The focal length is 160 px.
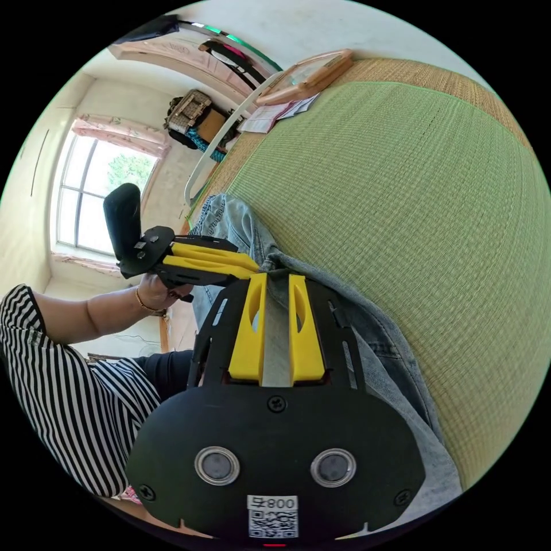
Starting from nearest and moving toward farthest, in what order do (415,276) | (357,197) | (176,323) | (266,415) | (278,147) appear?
1. (266,415)
2. (415,276)
3. (357,197)
4. (278,147)
5. (176,323)

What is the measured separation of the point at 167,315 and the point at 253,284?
11.961 ft

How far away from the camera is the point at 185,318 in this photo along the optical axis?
2.01m

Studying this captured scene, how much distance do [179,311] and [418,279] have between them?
2.77 metres

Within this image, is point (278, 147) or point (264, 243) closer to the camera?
point (264, 243)

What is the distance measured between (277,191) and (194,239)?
7.38 inches

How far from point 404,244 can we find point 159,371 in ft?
1.78

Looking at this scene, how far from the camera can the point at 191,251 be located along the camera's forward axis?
15.9 centimetres

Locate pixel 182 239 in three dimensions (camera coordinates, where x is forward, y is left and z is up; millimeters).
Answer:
(170, 115, 47)

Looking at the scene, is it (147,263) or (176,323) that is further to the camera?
(176,323)

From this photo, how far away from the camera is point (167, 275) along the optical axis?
0.14 meters

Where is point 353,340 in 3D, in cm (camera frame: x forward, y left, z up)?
(7.1, -3.7, -3.0)

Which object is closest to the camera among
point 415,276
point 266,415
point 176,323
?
point 266,415

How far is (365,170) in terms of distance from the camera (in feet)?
0.56

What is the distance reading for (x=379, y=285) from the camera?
147mm

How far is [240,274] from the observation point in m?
0.16

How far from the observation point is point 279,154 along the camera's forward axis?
30.6 centimetres

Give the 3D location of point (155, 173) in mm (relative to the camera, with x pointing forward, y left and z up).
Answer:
(1662, 1818, 1561)

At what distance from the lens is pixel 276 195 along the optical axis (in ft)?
0.92

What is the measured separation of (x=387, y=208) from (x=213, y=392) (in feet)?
0.71

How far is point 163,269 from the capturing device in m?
0.14

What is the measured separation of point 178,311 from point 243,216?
2626mm

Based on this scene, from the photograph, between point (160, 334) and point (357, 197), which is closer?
point (357, 197)
